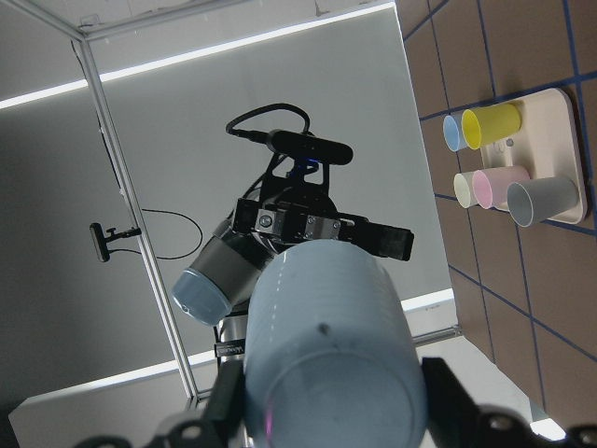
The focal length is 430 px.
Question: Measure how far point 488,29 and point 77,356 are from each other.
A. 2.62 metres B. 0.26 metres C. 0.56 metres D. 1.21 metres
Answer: A. 2.62 metres

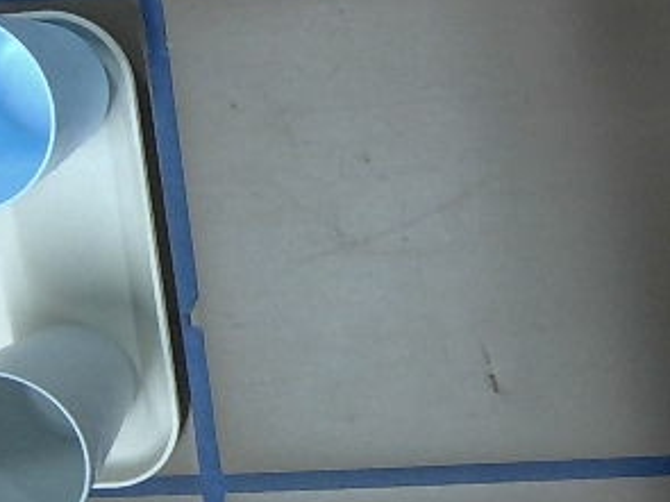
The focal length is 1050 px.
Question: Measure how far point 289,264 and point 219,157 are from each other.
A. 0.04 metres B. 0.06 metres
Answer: B. 0.06 metres

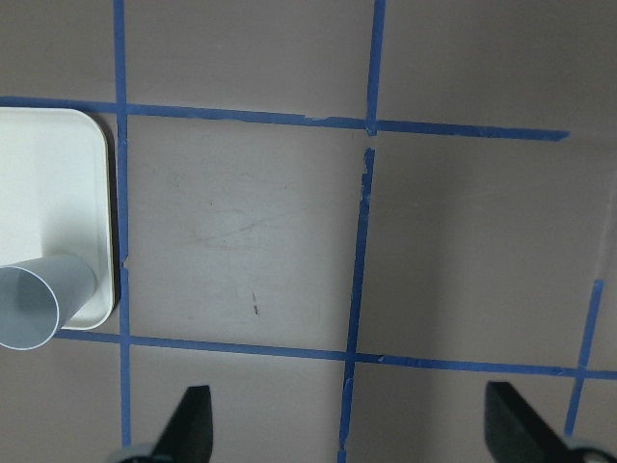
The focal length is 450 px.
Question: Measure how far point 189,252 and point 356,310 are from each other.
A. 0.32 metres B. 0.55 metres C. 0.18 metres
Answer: C. 0.18 metres

